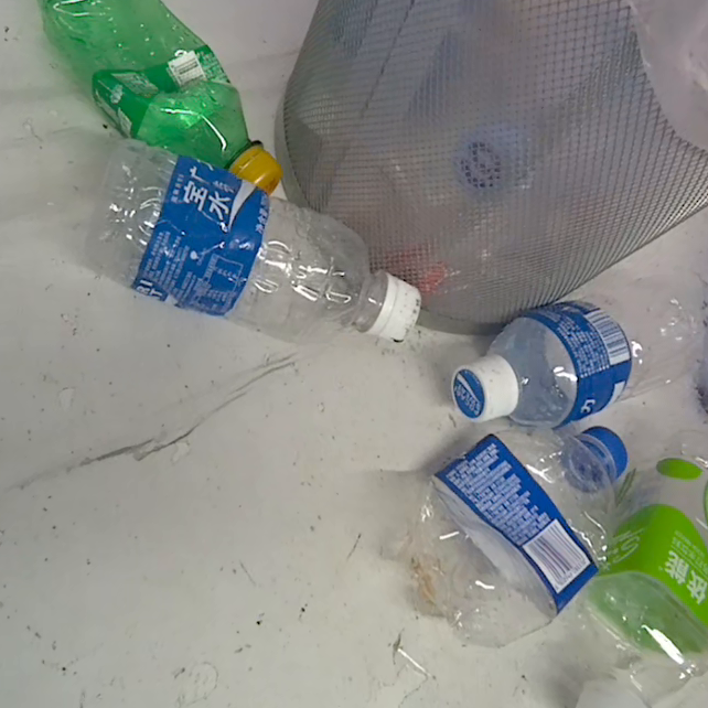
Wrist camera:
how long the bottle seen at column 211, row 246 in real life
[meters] 0.160
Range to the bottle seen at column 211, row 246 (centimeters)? 33.4
